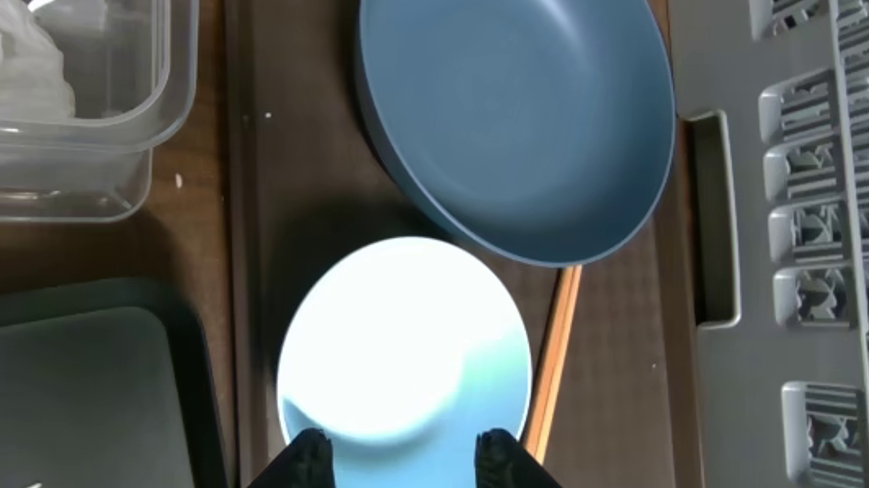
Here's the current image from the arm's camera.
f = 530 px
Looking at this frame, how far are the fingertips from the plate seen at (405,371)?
My estimate: 168mm.
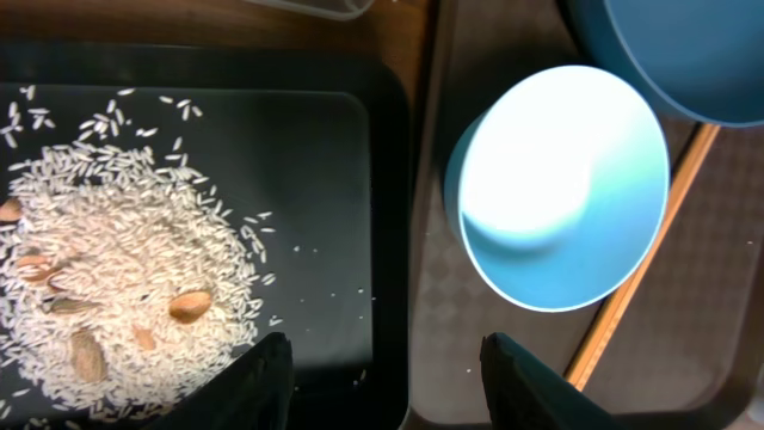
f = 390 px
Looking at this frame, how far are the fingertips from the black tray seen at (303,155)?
My estimate: 128mm.
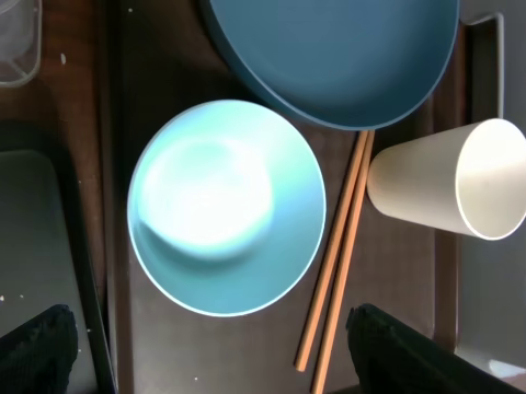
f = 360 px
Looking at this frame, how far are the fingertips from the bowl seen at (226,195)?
My estimate: 152mm.
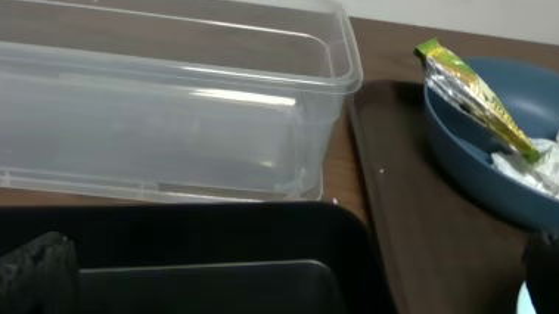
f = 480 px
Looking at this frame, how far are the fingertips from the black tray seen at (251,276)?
My estimate: 194mm.
